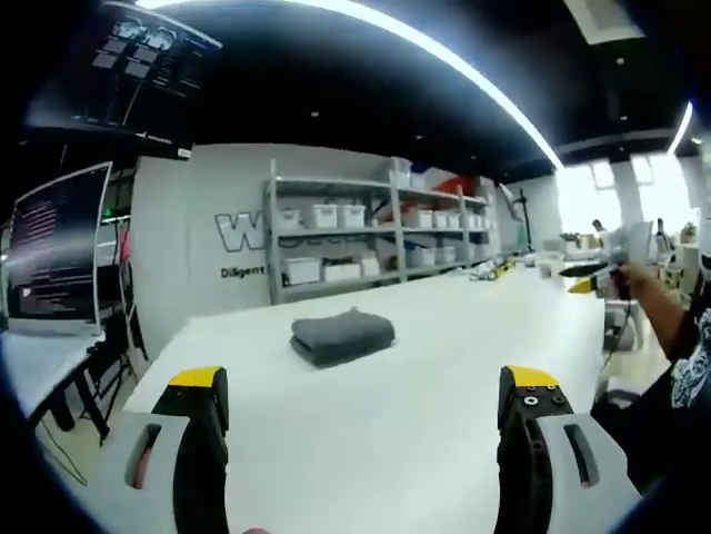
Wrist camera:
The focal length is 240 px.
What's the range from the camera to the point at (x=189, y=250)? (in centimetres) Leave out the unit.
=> 214.3
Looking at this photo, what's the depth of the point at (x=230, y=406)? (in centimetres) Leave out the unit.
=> 26.9
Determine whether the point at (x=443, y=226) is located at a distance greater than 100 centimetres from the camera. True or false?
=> True
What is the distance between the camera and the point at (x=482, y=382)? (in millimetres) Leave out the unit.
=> 281
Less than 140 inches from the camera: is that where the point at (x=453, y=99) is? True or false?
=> True
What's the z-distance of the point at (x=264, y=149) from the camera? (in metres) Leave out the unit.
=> 2.672
